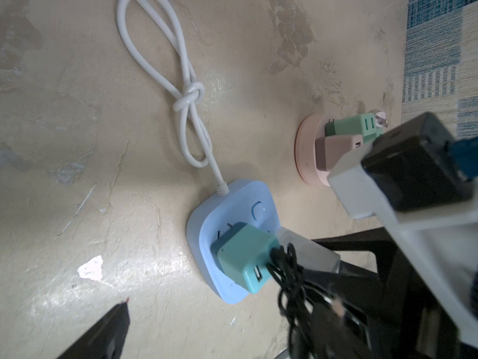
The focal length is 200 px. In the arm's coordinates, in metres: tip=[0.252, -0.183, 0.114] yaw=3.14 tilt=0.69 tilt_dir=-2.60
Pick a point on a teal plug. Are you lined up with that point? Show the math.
Teal plug: pixel (242, 248)
Spot straight below the gripper: (156, 224)
Gap right in the picture ≈ 0.052 m
Gap up in the picture ≈ -0.015 m
Picture right, in the arm's axes = (cos(yaw), sin(yaw)) = (cos(3.14), sin(3.14)) = (-1.000, 0.002)
Picture up, in the arm's axes = (-sin(yaw), cos(yaw)) = (-0.002, -1.000)
Move = gap right * picture right + gap up * picture up = 0.052 * (-1.000, 0.002) + (-0.015) * (-0.002, -1.000) = (-0.052, 0.015) m
Goal = tip + move = (0.252, -0.183) + (-0.052, 0.015) = (0.200, -0.168) m
Distance to move = sqrt((-0.052)^2 + 0.015^2) = 0.054 m
Lined up (within 0.02 m)? 0.054 >= 0.02, so no
